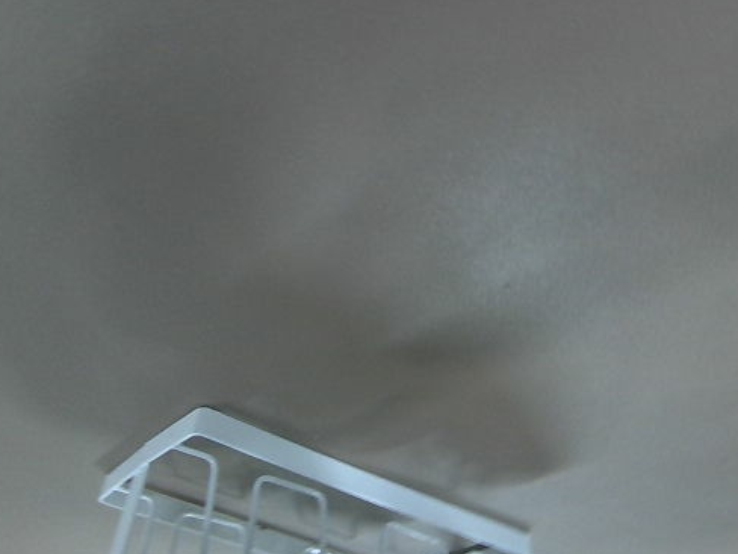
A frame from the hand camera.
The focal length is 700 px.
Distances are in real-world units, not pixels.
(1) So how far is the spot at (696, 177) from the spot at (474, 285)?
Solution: 82 millimeters
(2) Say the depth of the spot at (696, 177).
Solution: 206 millimeters
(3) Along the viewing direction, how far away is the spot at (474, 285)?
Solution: 253 millimeters
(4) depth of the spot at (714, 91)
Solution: 182 millimeters
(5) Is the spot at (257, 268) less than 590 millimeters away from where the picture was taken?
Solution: yes
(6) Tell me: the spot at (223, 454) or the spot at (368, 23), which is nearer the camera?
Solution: the spot at (368, 23)
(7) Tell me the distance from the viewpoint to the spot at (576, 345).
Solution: 277 millimeters
